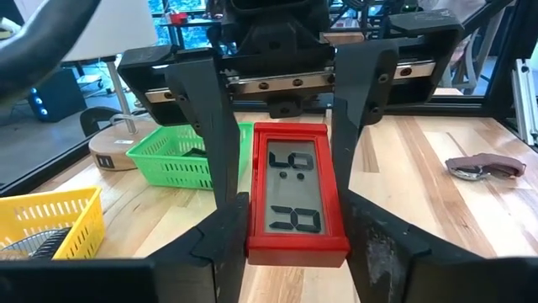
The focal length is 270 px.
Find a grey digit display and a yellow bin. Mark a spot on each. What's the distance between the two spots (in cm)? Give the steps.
Grey digit display: pixel (294, 206), depth ≈ 10.2 cm
Yellow bin: pixel (36, 213), depth ≈ 28.8 cm
Offset across the image ≈ 26.3 cm
Depth offset = 28.8 - 10.2 = 18.6 cm
Straight-line distance = √(offset across the image² + depth offset²) = √(26.3² + 18.6²) = 32.2 cm
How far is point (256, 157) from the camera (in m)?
0.117
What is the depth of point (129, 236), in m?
0.304
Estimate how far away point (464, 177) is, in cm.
35.2
